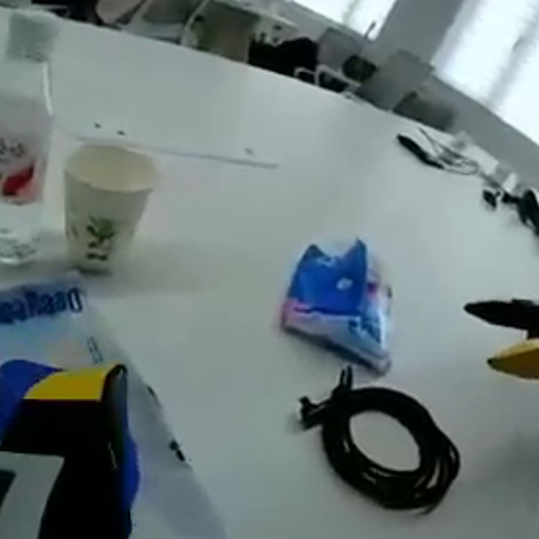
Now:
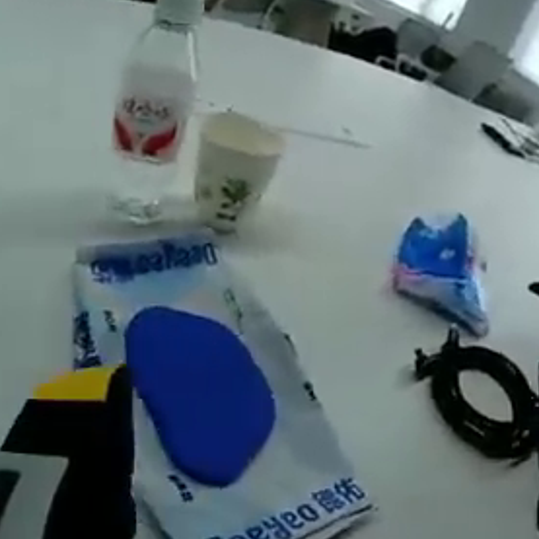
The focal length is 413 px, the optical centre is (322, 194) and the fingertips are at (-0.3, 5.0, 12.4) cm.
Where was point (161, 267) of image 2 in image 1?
[25, 316]
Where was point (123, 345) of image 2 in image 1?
out of view
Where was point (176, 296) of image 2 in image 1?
[39, 348]
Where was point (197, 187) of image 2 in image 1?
[67, 224]
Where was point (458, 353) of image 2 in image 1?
[351, 397]
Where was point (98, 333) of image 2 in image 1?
out of view
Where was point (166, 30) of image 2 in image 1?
[22, 61]
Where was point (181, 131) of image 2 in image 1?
[42, 168]
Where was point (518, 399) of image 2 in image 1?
[426, 442]
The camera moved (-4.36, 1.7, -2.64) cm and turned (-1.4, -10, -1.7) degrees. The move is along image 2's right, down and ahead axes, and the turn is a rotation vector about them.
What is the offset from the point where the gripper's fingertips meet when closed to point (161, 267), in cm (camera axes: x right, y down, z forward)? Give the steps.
Same point in image 1: (25, 316)
Lens distortion: too large to triangulate
Depth ≈ 25.9 cm
Right of the camera ≈ -10.8 cm
Down from the camera ≈ 4.9 cm
Offset = (right, down, depth) − fingertips = (-10.8, 4.9, 25.9) − (-0.3, 5.0, 12.4) = (-10.5, -0.1, 13.5) cm
Between the fingers? no
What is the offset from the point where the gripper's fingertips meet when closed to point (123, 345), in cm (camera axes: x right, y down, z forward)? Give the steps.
Same point in image 1: out of view, so can't triangulate
Depth ≈ 20.3 cm
Right of the camera ≈ -11.3 cm
Down from the camera ≈ 8.5 cm
Offset = (right, down, depth) − fingertips = (-11.3, 8.5, 20.3) − (-0.3, 5.0, 12.4) = (-11.0, 3.5, 7.9) cm
Between the fingers? no
